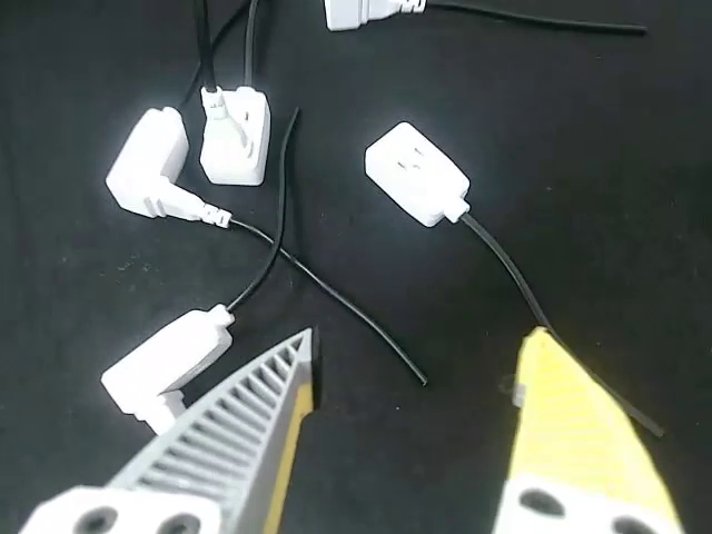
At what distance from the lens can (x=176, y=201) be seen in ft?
0.818

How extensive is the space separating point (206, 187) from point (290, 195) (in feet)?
0.150

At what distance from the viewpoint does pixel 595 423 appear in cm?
9.1

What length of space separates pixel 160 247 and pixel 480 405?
173 mm

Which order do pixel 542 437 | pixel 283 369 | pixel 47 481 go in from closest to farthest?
pixel 542 437 < pixel 283 369 < pixel 47 481

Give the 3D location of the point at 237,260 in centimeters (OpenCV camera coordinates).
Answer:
(-5.4, 0.0, 25.4)

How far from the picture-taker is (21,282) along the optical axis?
10.01 inches

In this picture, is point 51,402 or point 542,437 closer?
point 542,437

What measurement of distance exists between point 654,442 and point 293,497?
158mm

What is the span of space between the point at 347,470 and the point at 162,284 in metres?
0.125

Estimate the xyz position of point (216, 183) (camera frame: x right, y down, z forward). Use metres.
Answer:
(-0.068, -0.041, 0.269)

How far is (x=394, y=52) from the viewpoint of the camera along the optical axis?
11.78 inches

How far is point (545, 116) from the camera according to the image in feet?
0.919

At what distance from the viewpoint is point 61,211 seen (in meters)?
0.268

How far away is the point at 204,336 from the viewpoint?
213 mm

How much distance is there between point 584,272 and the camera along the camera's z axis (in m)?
0.248

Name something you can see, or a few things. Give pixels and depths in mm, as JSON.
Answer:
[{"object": "squarer white block", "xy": [236, 134], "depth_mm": 255}, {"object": "angled plug", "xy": [151, 161], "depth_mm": 248}, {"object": "outlet socket", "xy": [416, 171], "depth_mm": 248}]

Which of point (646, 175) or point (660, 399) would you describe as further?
point (646, 175)
